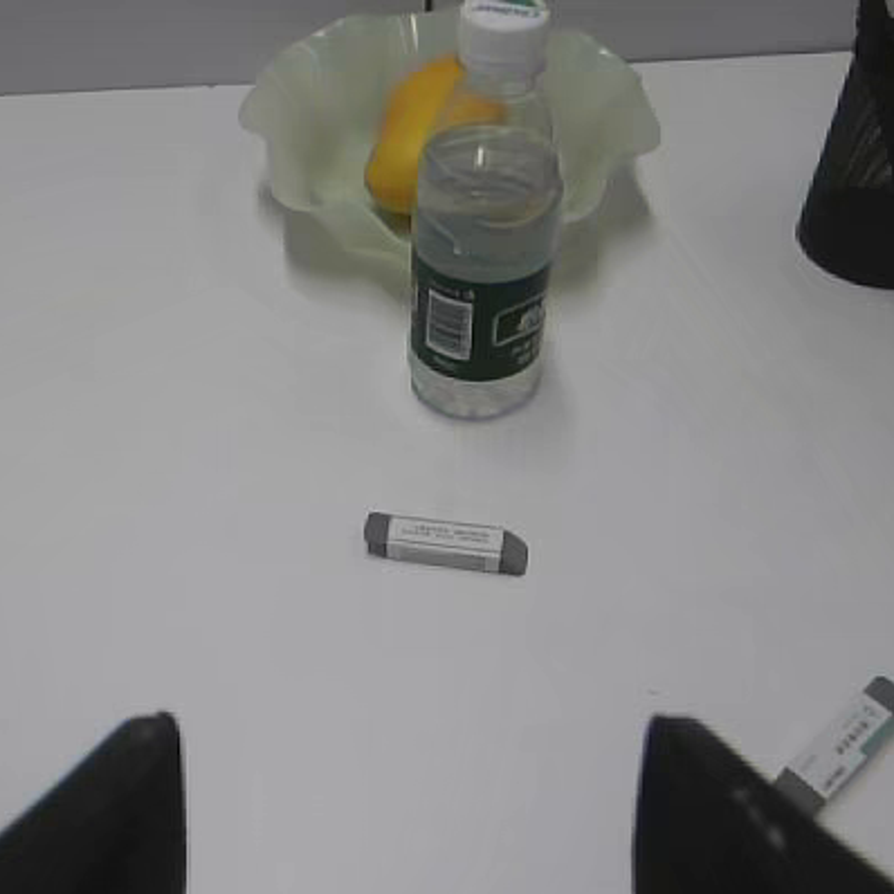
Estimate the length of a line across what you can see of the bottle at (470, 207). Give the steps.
True size ≈ 5.4 cm
Edge pixels: (416, 206), (558, 210)
Size in the image = √((558 − 416)² + (210 − 206)²) = 142 px
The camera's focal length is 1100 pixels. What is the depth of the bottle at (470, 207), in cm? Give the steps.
Depth = focal length × true size / size in the image = 1100 × 5.4 / 142 = 41.8 cm
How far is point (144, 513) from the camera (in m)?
0.456
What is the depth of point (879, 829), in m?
0.365
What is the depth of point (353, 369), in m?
0.513
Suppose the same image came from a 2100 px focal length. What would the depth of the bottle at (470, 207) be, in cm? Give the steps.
Depth = focal length × true size / size in the image = 2100 × 5.4 / 142 = 79.9 cm
